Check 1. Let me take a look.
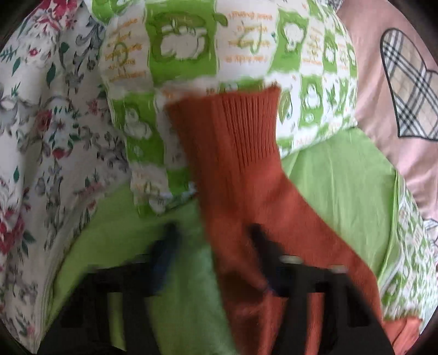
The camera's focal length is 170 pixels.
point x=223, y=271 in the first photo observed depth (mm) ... 106
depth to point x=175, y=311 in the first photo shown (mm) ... 87
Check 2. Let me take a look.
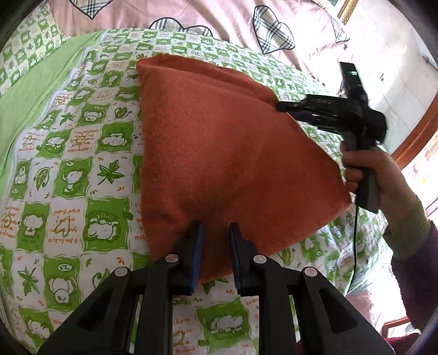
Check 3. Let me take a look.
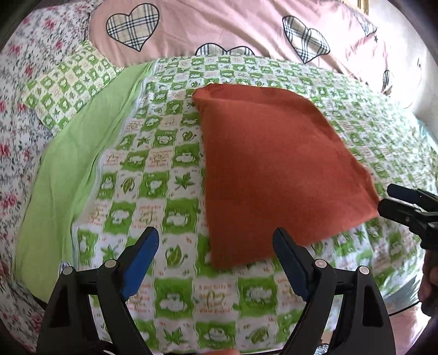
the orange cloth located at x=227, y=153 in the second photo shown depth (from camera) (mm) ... 150
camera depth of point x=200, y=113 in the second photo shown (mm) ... 155
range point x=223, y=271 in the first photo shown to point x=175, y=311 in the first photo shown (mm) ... 44
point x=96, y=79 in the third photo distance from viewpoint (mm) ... 367
